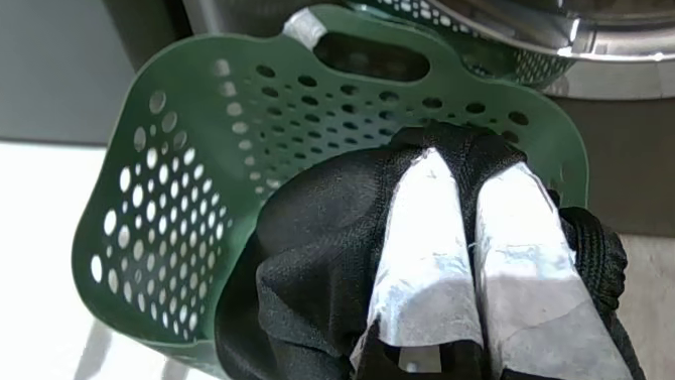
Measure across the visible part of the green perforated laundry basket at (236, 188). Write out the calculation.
Physical span ≈ 34.6 cm
Endpoints: (72, 264), (478, 78)
Apparent span = √((478 − 72)² + (264 − 78)²) = 447 px
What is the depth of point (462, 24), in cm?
50.6
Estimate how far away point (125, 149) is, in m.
0.527
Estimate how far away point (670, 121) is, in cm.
60.3
